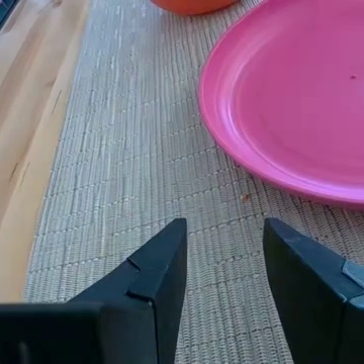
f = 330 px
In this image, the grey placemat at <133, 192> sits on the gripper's left.
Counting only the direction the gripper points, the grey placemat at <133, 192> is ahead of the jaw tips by 95 millimeters.
